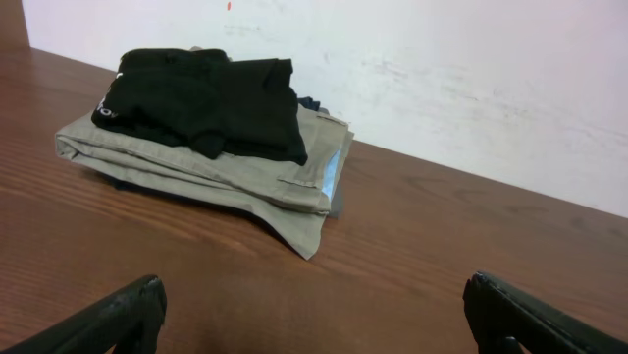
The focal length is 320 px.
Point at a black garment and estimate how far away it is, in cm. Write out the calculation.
Position in the image: (190, 98)
Endpoints: (105, 95), (296, 110)
Size in pixels = √((296 - 105)² + (110 - 95)²) = 192 px
Physical size ≈ 20.5 cm
Distance = focal length × physical size / size in pixels = 320 × 20.5 / 192 = 34.2 cm
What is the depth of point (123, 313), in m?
0.07
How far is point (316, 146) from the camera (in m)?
0.43
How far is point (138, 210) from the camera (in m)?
0.32
